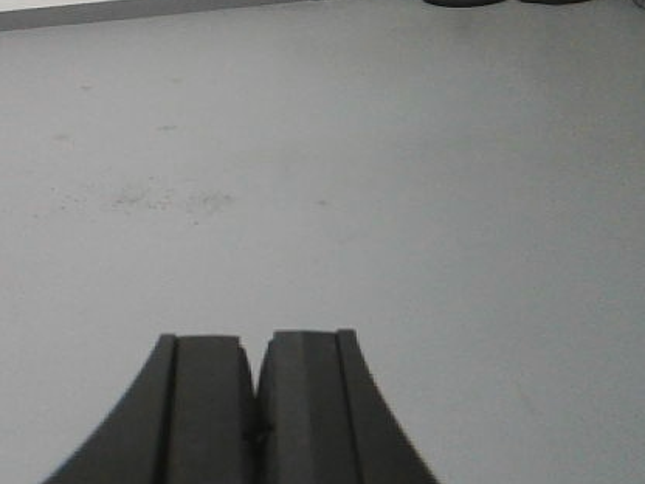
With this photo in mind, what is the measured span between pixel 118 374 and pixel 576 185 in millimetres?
1214

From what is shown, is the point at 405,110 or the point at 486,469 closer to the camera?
the point at 486,469

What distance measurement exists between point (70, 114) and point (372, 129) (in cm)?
105.4

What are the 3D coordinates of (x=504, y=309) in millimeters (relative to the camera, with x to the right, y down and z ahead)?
(357, 132, 1562)

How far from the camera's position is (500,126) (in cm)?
229.1

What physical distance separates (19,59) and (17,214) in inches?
56.01

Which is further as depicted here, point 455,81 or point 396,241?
point 455,81

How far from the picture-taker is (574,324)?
1.512 meters

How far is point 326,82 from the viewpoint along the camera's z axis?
2.672 metres

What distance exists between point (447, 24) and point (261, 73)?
2.861 feet

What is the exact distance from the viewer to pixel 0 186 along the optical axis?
2.116 meters

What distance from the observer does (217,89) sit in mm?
2686

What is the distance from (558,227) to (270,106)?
42.65 inches

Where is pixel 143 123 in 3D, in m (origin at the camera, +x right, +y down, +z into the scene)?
(-0.588, -0.389, 2.456)

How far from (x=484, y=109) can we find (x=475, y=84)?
21.7 cm

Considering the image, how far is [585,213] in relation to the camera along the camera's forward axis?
1.853 m

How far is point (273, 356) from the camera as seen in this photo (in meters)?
0.152

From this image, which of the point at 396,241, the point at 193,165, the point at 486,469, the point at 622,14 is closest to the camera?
the point at 486,469

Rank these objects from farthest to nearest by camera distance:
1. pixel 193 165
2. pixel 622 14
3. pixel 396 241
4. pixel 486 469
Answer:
pixel 622 14
pixel 193 165
pixel 396 241
pixel 486 469

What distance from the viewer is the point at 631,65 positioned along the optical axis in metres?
2.645

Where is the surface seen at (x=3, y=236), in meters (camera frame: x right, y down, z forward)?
(-0.806, -0.012, 1.883)

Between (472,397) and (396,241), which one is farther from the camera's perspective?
(396,241)

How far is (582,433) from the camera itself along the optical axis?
1.285m
